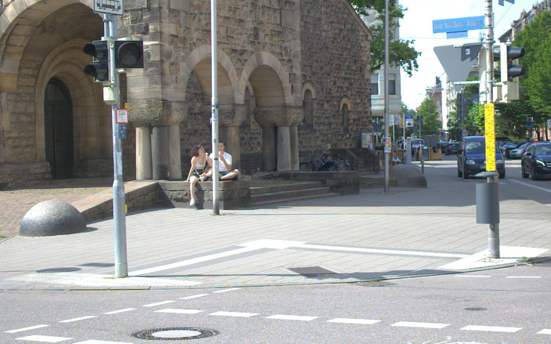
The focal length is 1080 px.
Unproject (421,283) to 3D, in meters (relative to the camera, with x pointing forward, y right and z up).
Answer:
(13.59, 1.84, -1.39)

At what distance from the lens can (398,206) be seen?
24.6m

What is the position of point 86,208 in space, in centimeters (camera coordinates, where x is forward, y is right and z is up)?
(2081, -364, -70)

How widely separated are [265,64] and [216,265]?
46.8 ft

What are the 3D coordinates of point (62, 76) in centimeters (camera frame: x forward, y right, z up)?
(3134, -618, 275)

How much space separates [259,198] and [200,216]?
337cm

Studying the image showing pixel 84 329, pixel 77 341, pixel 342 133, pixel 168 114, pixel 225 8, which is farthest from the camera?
pixel 342 133

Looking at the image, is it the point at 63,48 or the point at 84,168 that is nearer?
the point at 63,48

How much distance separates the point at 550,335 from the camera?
9.07m

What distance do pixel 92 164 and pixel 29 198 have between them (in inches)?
258

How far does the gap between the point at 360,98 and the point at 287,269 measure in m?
38.5

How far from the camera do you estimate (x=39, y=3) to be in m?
27.2

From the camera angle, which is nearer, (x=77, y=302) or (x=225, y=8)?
(x=77, y=302)

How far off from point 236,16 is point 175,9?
2610mm

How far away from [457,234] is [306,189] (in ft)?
30.8

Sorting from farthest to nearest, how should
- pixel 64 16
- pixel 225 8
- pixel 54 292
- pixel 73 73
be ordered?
pixel 73 73 > pixel 64 16 > pixel 225 8 > pixel 54 292

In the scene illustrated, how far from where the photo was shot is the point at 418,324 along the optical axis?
32.5 ft

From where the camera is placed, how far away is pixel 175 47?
1000 inches

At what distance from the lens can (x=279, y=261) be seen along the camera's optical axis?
15773 mm

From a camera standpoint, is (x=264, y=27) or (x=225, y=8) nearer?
(x=225, y=8)

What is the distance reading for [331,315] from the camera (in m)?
10.6

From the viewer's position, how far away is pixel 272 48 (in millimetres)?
29213

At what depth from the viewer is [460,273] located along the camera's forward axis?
14618mm
